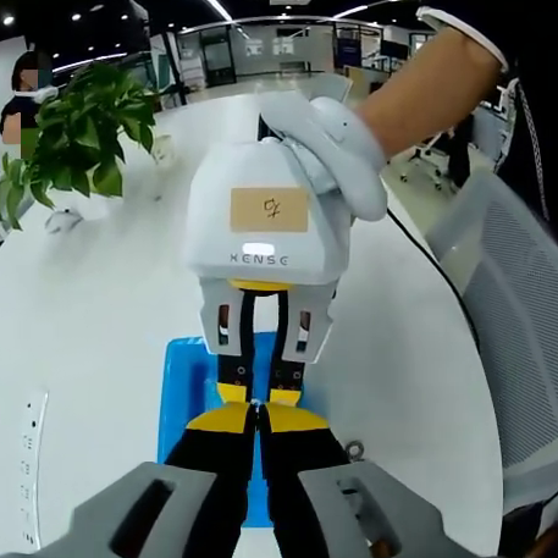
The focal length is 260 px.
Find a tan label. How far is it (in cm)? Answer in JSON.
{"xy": [259, 209], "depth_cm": 8.5}
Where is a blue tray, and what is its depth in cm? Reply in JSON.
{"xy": [189, 396], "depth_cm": 24.0}
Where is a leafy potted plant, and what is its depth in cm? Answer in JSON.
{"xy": [77, 156], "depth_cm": 33.4}
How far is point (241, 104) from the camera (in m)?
1.036
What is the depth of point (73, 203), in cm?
46.6
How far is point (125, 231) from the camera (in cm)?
44.8
